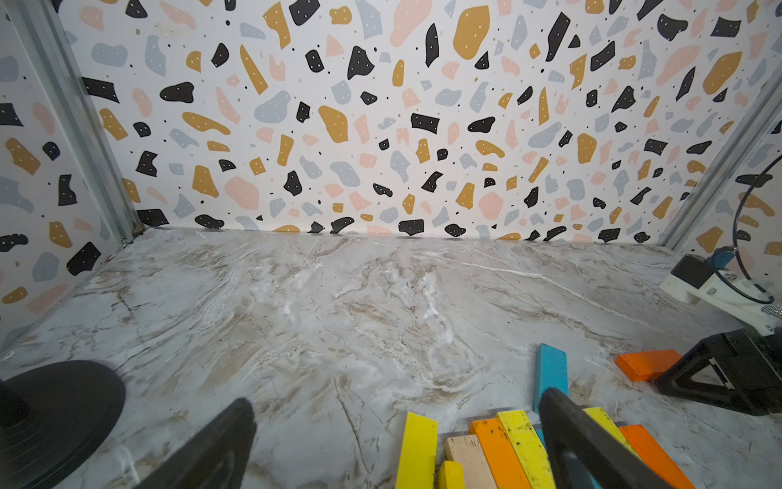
**Question:** What lateral correction lines the TCP up with the blue block at <552, 359>?
**Answer:** 0.200 m right.

**Question:** gripper has to go right for the yellow block at <419, 442>?
**Answer:** Yes.

**Question:** Compute the up-down displacement of the yellow block at <419, 442> from the gripper's pointing axis in the tool frame.
**Answer:** 0.157 m down.

**Question:** How far is it, along the gripper's heading, from the fingertips to the yellow block at <419, 442>?
**Answer:** About 0.082 m.

**Question:** The blue block at <552, 359> — how far ahead of the fingertips along the approach axis?
**Answer:** About 0.178 m.

